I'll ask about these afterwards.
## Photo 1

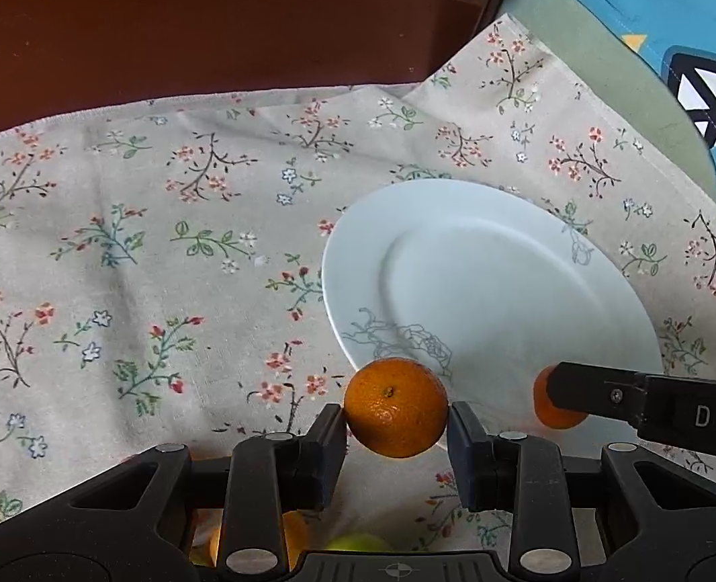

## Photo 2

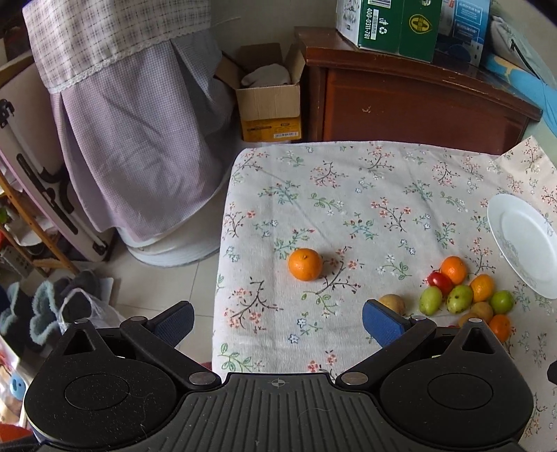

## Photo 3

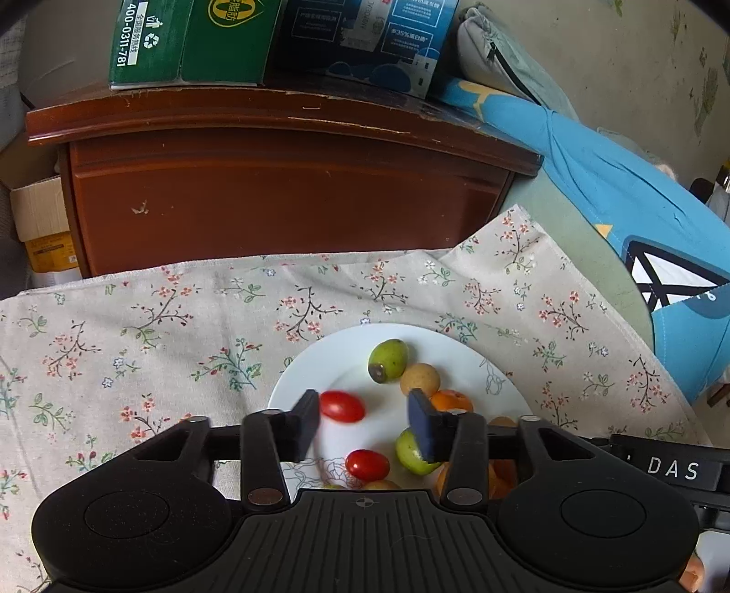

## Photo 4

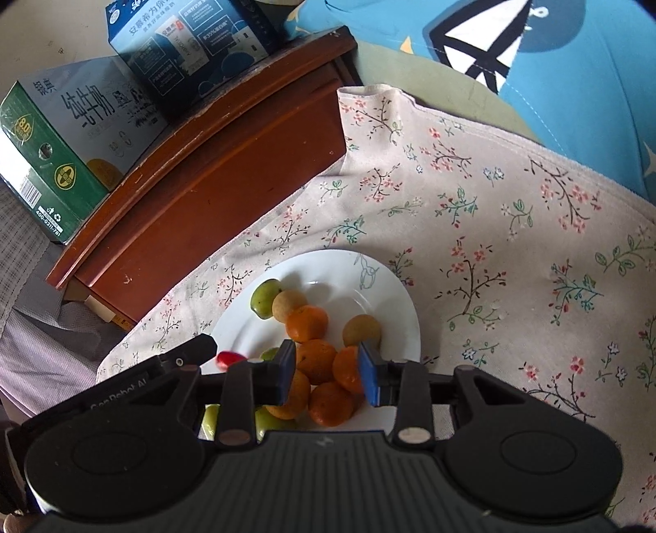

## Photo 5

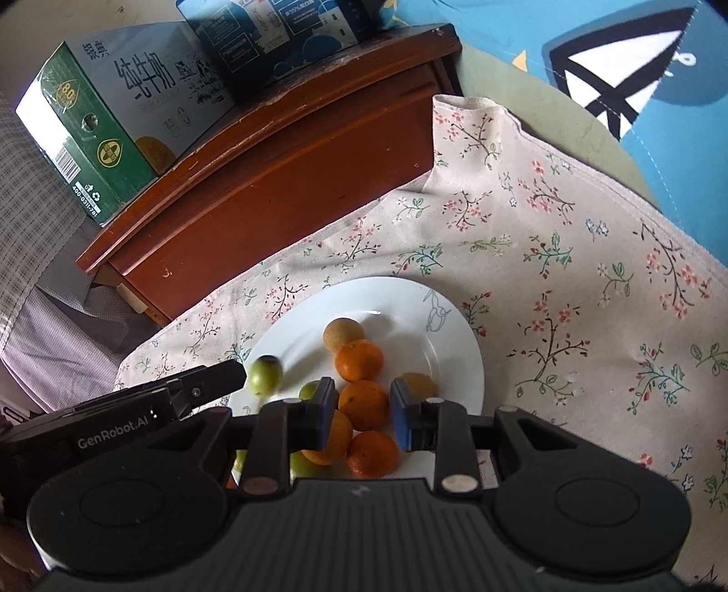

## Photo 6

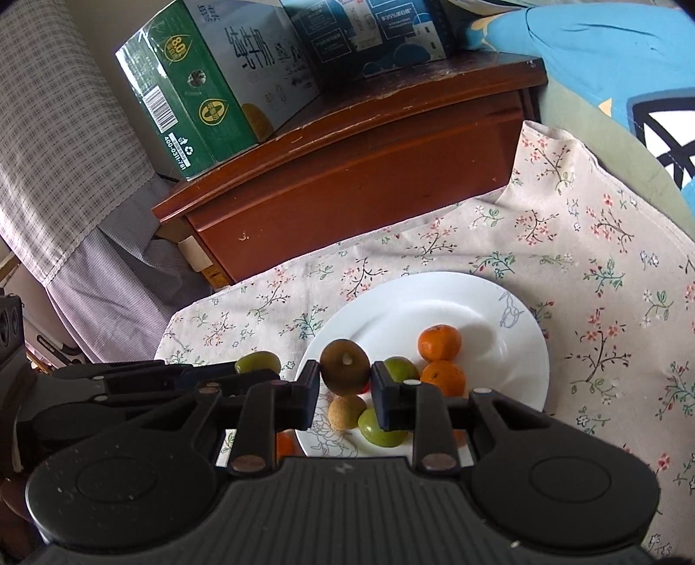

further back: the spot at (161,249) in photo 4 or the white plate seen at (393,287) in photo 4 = the spot at (161,249) in photo 4
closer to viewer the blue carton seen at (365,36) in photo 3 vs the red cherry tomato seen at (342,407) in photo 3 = the red cherry tomato
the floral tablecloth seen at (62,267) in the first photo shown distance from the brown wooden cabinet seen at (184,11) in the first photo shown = 17 cm
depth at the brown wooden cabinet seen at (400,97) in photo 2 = 33 cm
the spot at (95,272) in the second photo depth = 65 cm
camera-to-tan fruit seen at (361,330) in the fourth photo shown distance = 20 cm
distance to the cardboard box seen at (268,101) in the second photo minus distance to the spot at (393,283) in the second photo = 21 cm
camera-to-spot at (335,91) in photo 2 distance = 33 cm
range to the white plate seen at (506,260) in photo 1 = 30 cm
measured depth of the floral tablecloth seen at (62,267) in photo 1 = 22 cm
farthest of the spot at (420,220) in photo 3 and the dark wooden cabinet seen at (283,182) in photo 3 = the spot at (420,220) in photo 3
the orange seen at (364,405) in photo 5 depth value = 20 cm
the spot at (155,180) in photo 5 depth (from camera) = 28 cm
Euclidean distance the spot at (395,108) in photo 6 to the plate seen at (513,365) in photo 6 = 25 cm
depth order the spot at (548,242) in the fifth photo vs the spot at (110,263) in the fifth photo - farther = the spot at (110,263) in the fifth photo
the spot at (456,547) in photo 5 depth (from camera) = 4 cm
